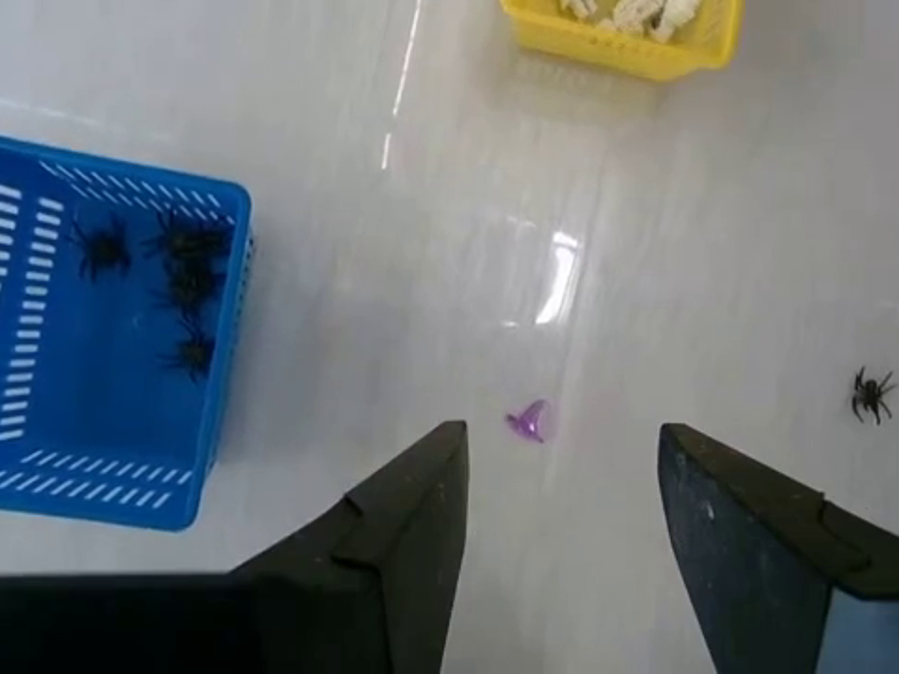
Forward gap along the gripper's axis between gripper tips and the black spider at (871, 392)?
234 mm more.
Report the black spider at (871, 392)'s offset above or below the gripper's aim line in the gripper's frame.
It's 95 mm down in the gripper's frame.
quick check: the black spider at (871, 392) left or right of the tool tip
Right, that's it.
